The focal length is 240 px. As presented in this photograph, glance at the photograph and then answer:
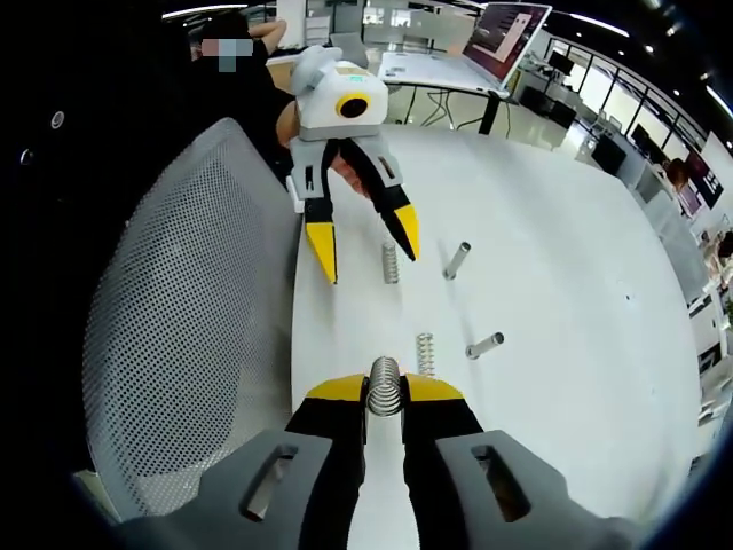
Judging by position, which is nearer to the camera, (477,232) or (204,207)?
(204,207)

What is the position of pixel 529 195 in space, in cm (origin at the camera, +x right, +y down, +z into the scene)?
(30.8, -15.1, 39.7)

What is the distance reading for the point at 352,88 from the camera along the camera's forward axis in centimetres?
14.1

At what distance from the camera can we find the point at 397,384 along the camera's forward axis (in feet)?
0.364

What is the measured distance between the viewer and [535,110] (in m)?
3.105

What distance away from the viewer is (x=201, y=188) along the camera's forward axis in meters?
0.173

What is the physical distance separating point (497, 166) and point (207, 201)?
0.515 metres

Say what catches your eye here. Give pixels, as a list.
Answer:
- grey mesh chair (195, 298)

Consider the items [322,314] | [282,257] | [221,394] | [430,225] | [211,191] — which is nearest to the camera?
[221,394]

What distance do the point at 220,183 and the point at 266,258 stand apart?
0.336 ft

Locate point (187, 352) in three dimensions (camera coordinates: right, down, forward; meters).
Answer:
(-0.150, 0.065, 0.142)

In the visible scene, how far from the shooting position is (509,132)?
231.3 centimetres

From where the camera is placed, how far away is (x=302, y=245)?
29.9 centimetres

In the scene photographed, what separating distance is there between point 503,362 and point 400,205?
202mm

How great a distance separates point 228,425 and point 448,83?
0.590 metres

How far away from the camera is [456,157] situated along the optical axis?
0.438 m

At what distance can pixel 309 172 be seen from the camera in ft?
0.609

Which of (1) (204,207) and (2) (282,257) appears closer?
(1) (204,207)
